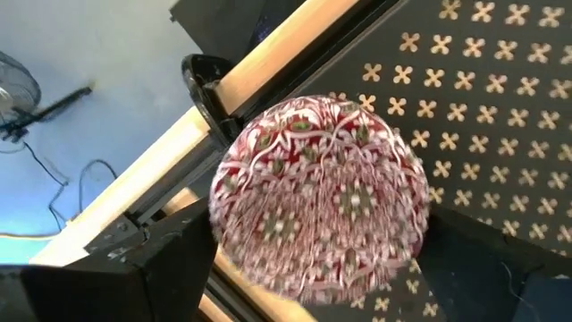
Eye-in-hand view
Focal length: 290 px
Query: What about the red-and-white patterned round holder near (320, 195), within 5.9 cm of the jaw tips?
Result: yes
